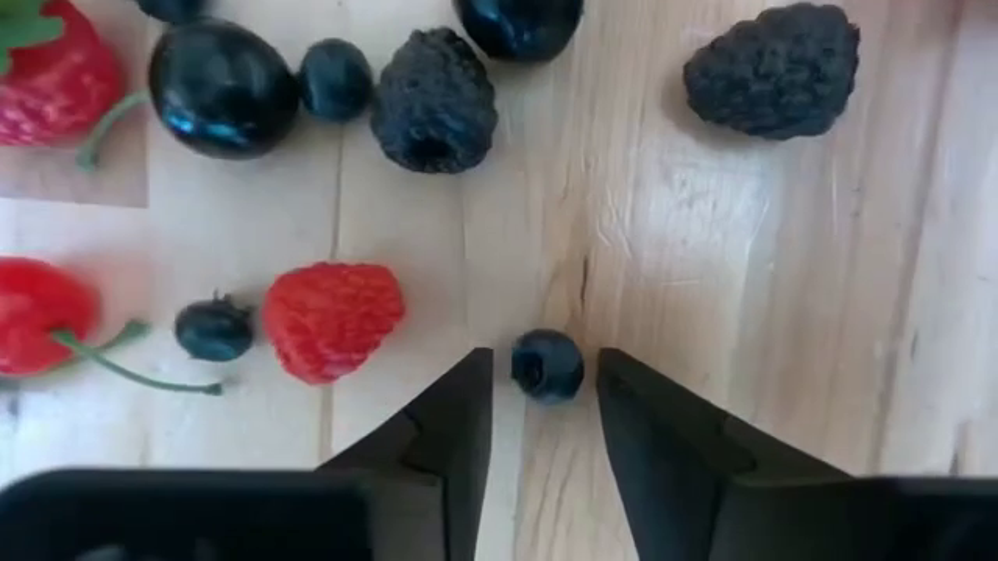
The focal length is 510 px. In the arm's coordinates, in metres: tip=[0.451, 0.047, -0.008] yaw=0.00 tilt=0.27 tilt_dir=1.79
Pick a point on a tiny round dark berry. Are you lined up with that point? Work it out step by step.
Tiny round dark berry: at (548, 365)
Where the gripper would land: (549, 369)
Gap right in the picture ≈ -0.001 m
Gap up in the picture ≈ 0.003 m
Picture right, in the arm's axes = (cos(yaw), sin(yaw)) = (cos(0.00), sin(0.00)) = (1.000, 0.000)
Picture up, in the arm's axes = (-sin(yaw), cos(yaw)) = (0.000, 1.000)
Move = gap right * picture right + gap up * picture up = -0.001 * (1.000, 0.000) + 0.003 * (0.000, 1.000) = (-0.001, 0.003) m
New position = tip + move = (0.451, 0.047) + (-0.001, 0.003) = (0.450, 0.050) m
Distance to move = sqrt((-0.001)^2 + 0.003^2) = 0.003 m
Lined up (within 0.02 m)? 0.003 < 0.02, so yes
